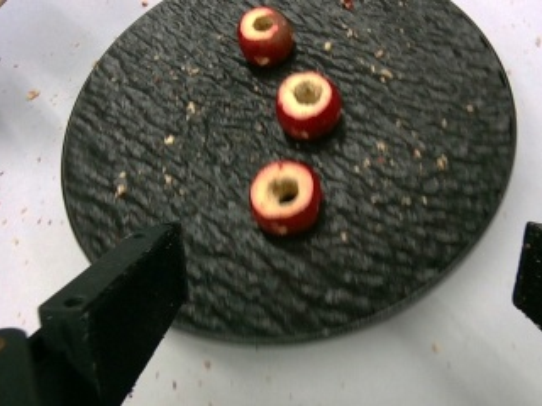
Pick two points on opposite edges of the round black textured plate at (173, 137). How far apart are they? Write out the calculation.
Physical size ~ 19.8 cm
Edge pixels: (63, 170), (510, 170)
Size in pixels = 510 - 63 = 447 px
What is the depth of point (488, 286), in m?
0.153
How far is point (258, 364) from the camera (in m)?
0.151
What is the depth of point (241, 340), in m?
0.133
